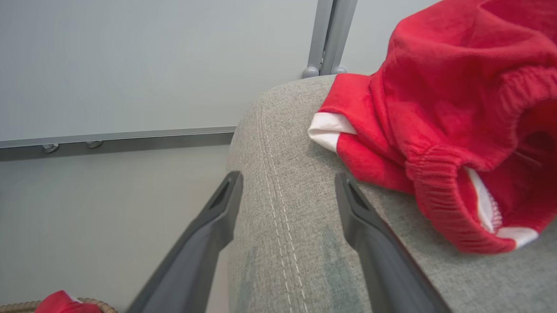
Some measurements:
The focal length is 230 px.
The surface at 104,289 and the surface at 494,98 are 0.553 m apart.
Along the camera's viewing axis, the surface at 104,289 is 0.387 m out.
The scene depth at the surface at 334,271 is 0.119 m.
The camera is separated from the surface at 536,232 by 0.100 m.
The distance of the surface at 484,265 from the surface at 334,271 is about 0.072 m.
The scene depth at the surface at 300,187 is 0.158 m.
